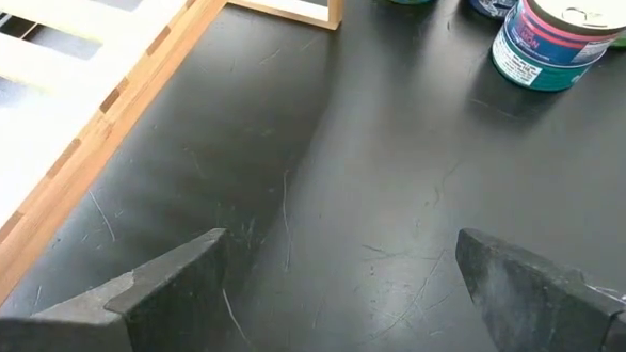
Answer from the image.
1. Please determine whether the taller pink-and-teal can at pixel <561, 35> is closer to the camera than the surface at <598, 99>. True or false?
True
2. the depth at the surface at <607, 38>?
Approximately 26.3 centimetres
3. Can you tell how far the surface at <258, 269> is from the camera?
Approximately 25.6 centimetres
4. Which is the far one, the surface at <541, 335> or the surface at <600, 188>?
The surface at <600, 188>
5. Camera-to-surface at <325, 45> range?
Approximately 35.1 centimetres
